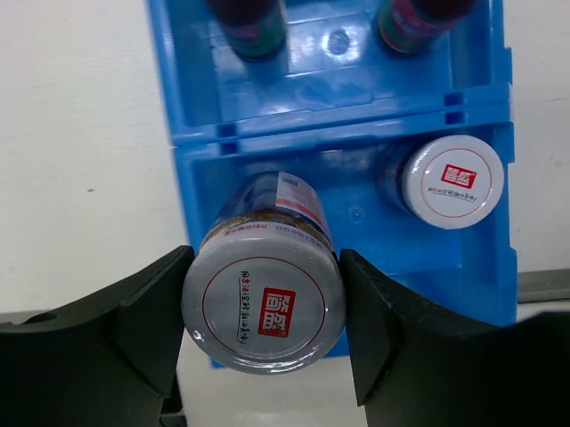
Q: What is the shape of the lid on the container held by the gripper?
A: The lid is round.
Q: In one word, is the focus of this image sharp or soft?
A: Soft
Q: Quick one: depth of the spot at (252, 197) (cm)?
A: About 16.0 cm.
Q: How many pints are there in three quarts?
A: Six pints
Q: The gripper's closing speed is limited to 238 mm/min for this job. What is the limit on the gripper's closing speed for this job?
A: The closing speed is limited to 238 mm/min.
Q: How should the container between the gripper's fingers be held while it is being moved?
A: Firmly and steadily, without squeezing excessively.
Q: Is the blue bin at (186, 115) farther from the camera than the surface at (501, 306), or is it the other way around?
A: The surface at (501, 306).
Q: what is distance between the blue bin at (186, 115) and the spot at (252, 197)
(Unit: cm)
A: About 9.1 cm.
